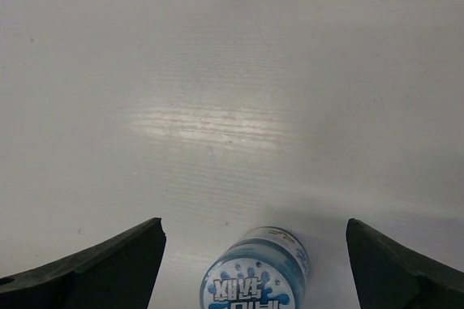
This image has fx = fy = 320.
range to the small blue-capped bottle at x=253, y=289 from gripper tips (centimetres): 6
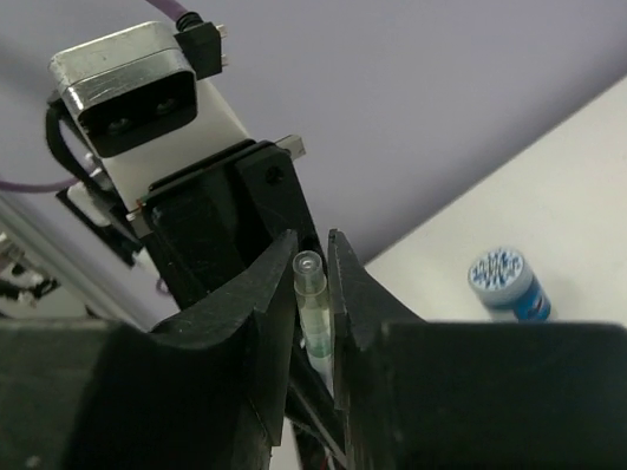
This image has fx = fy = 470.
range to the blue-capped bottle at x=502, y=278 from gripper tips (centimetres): 38
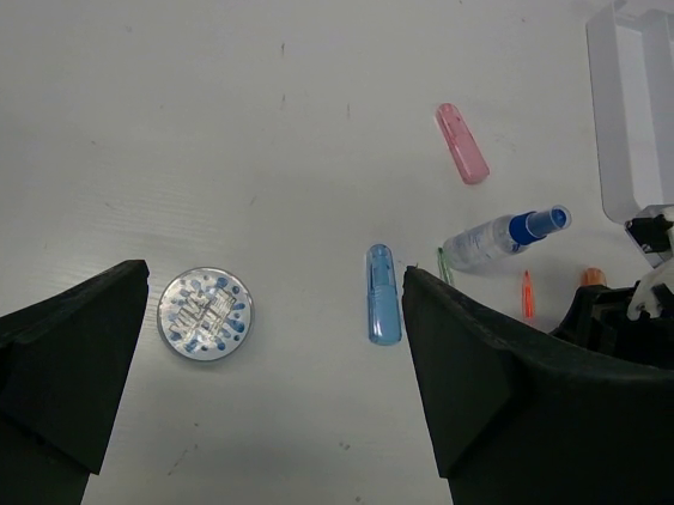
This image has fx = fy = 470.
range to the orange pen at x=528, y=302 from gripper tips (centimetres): 37
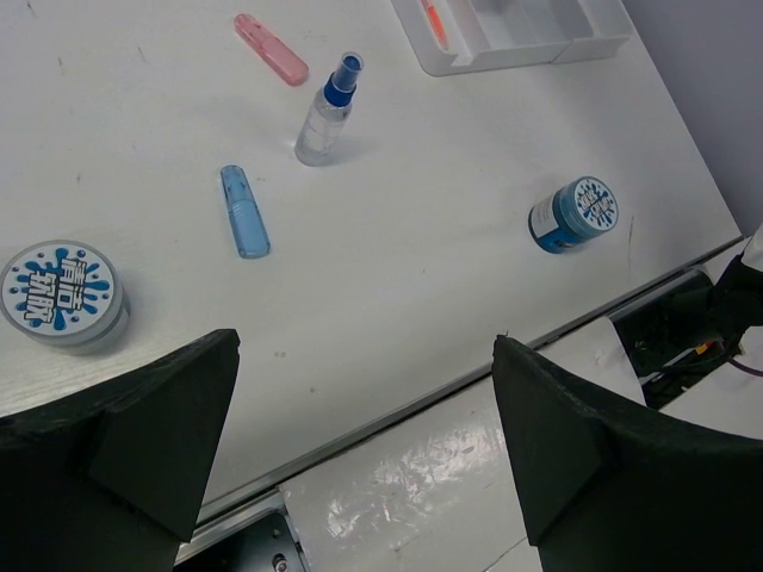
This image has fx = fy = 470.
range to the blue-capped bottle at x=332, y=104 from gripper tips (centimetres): 27
